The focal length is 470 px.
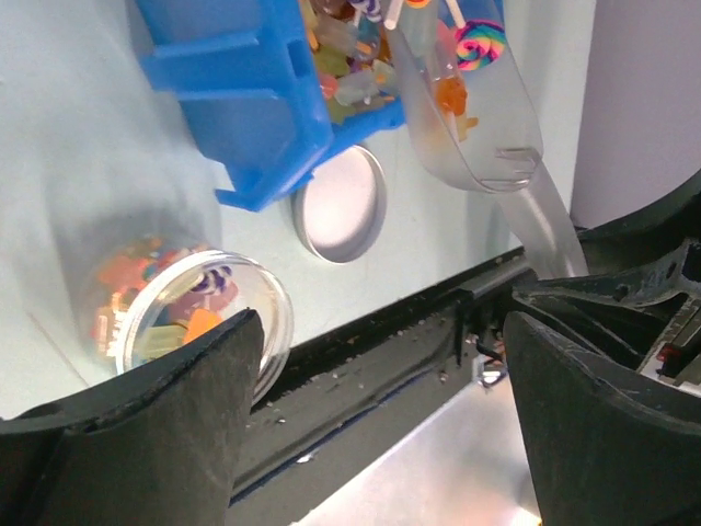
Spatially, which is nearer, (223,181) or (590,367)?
(590,367)

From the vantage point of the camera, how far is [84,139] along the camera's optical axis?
0.22m

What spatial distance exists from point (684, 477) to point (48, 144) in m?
0.25

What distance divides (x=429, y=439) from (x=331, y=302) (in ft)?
0.81

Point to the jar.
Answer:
(269, 317)

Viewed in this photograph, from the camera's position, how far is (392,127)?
0.955 ft

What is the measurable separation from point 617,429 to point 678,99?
0.76 metres

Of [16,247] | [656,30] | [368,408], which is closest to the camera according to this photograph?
[16,247]

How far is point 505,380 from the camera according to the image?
2.106 ft

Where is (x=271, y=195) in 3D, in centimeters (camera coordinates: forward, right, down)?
(21.8, -3.6, -3.1)

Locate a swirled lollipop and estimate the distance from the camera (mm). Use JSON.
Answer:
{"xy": [481, 44], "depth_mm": 189}

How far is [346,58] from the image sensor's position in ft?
0.86

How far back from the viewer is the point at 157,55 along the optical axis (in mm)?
206

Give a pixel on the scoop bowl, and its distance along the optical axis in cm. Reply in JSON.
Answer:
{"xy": [467, 104], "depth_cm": 20.2}

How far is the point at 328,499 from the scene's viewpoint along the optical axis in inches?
15.83

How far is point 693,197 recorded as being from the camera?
18.8cm

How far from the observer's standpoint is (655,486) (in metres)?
0.06

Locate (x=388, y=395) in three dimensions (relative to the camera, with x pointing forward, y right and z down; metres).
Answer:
(0.440, 0.036, 0.124)

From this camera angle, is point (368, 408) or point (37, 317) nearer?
point (37, 317)

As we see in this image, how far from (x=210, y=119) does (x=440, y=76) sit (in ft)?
0.37
